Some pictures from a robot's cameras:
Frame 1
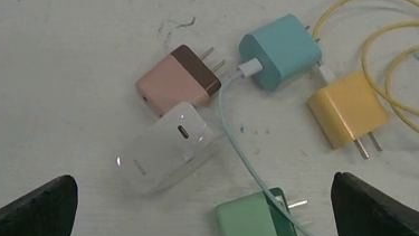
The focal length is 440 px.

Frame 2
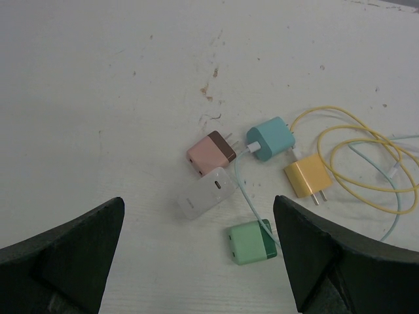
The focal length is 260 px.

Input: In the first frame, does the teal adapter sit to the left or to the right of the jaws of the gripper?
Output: Right.
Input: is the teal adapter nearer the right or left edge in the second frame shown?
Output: Right.
